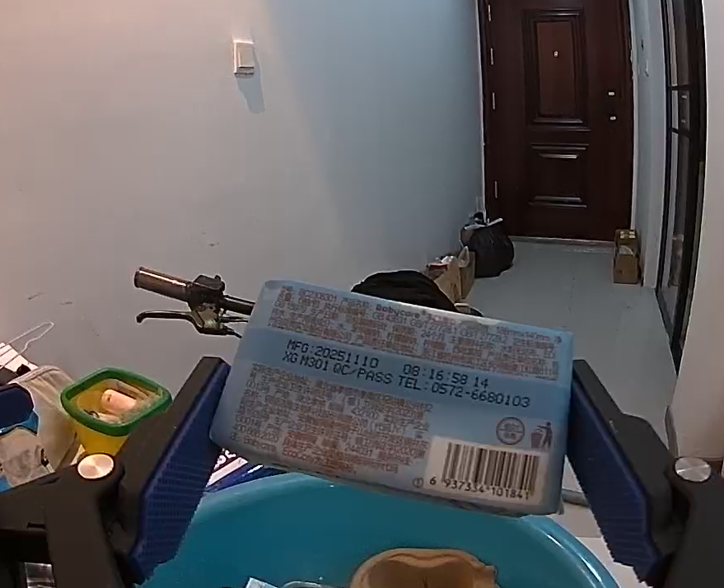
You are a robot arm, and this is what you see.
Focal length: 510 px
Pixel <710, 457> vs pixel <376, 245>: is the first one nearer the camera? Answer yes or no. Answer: yes
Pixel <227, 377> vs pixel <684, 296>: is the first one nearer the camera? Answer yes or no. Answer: yes
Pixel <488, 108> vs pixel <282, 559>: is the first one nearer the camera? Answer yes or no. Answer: no
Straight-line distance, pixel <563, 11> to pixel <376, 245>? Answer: 258 cm
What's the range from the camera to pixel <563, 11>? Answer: 315 cm
